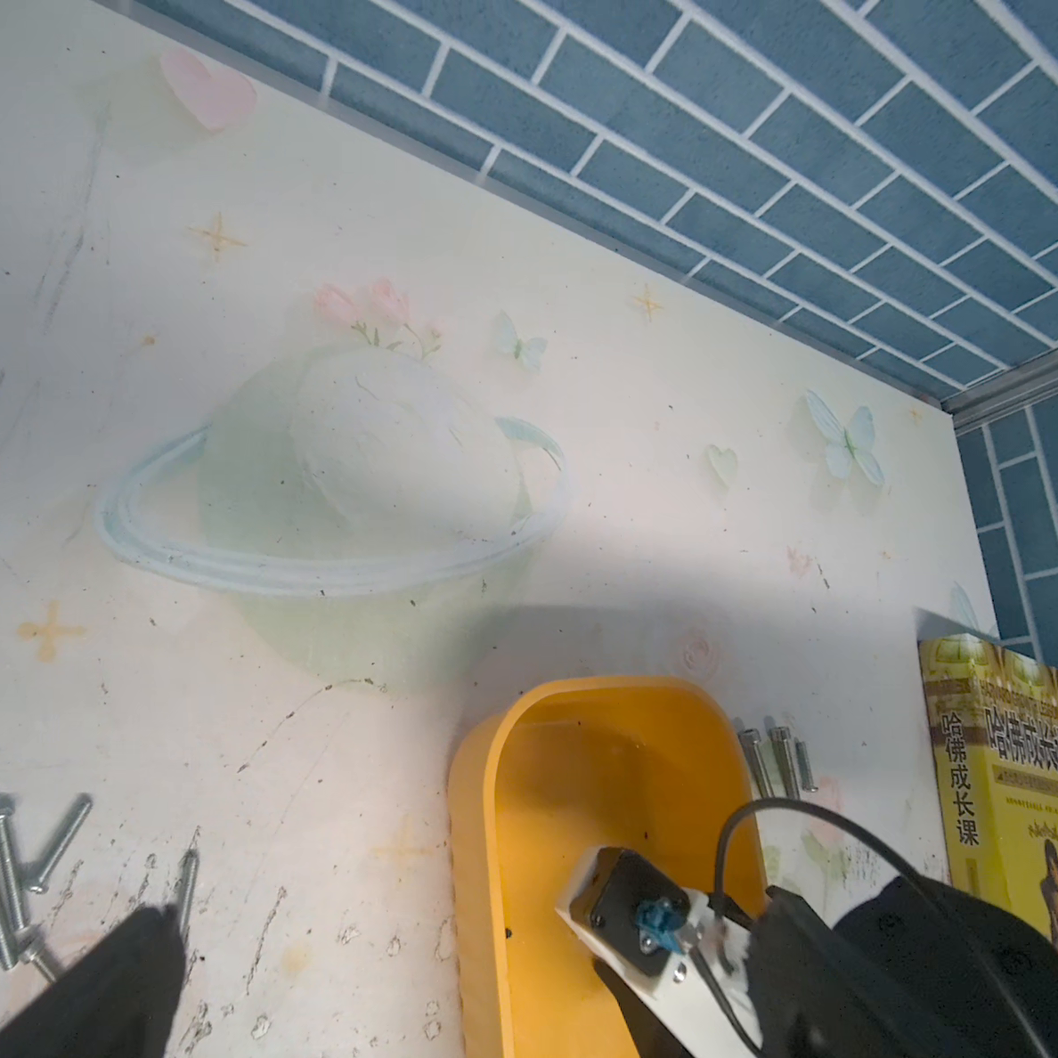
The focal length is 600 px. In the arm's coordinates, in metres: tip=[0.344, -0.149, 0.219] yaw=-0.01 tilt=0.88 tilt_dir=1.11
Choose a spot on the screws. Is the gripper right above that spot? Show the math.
Screws: at (7, 845)
Spot straight below the gripper: (249, 820)
Error right in the picture ~ -0.090 m
Error up in the picture ~ -0.006 m
Picture right, in the arm's axes = (cos(yaw), sin(yaw)) = (cos(-0.01), sin(-0.01)) = (1.000, -0.010)
Picture up, in the arm's axes = (-sin(yaw), cos(yaw)) = (0.010, 1.000)
Move = error right * picture right + error up * picture up = -0.090 * (1.000, -0.010) + (-0.006) * (0.010, 1.000) = (-0.090, -0.005) m
Goal = tip + move = (0.344, -0.149) + (-0.090, -0.005) = (0.254, -0.154) m
Length of the move = sqrt((-0.090)**2 + (-0.005)**2) = 0.090 m
Lined up (within 0.02 m)? 0.090 >= 0.02, so no
